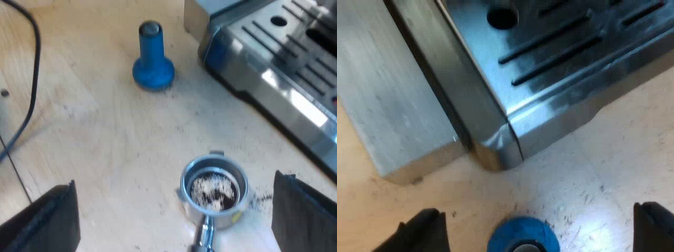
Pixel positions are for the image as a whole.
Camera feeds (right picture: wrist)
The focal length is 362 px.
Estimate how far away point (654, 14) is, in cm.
23.8
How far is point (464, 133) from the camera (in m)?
0.228
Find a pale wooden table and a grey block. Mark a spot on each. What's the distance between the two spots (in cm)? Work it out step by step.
Pale wooden table: at (624, 149), depth ≈ 28.0 cm
Grey block: at (385, 101), depth ≈ 22.0 cm
Offset across the image ≈ 16.2 cm
Depth offset = 28.0 - 22.0 = 6.0 cm
Total distance = sqrt(offset across the image^2 + depth offset^2) = sqrt(16.2^2 + 6.0^2) = 17.3 cm
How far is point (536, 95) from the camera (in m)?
0.222
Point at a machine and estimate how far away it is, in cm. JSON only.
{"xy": [576, 59], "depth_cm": 22.8}
